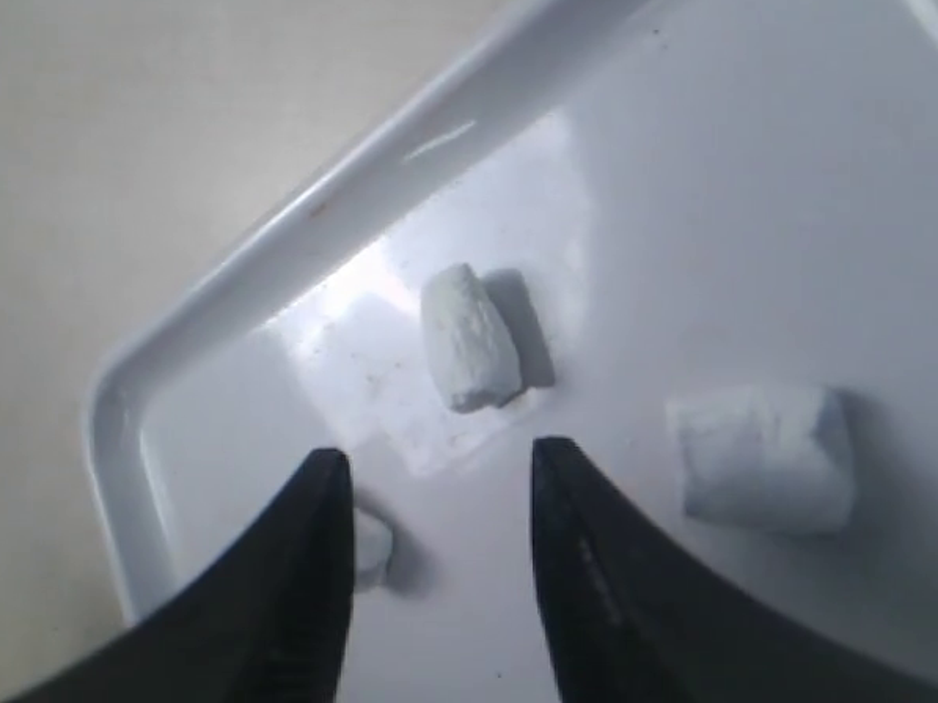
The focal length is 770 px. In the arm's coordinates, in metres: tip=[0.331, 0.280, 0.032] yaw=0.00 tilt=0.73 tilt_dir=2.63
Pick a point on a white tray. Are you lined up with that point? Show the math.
White tray: pixel (688, 140)
Going straight down, the gripper lands at: (571, 461)
Offset right in the picture ≈ 0.022 m
Offset up in the picture ≈ 0.061 m
Picture right, in the arm's axes = (cos(yaw), sin(yaw)) = (cos(0.00), sin(0.00)) = (1.000, 0.000)
Picture up, in the arm's axes = (-sin(yaw), cos(yaw)) = (0.000, 1.000)
Move = offset right × picture right + offset up × picture up = 0.022 × (1.000, 0.000) + 0.061 × (0.000, 1.000) = (0.022, 0.061) m
New position = tip + move = (0.331, 0.280) + (0.022, 0.061) = (0.353, 0.341) m
Length of the move = √(0.022² + 0.061²) = 0.065 m
Lined up (within 0.02 m)? 0.065 ≥ 0.02, so no
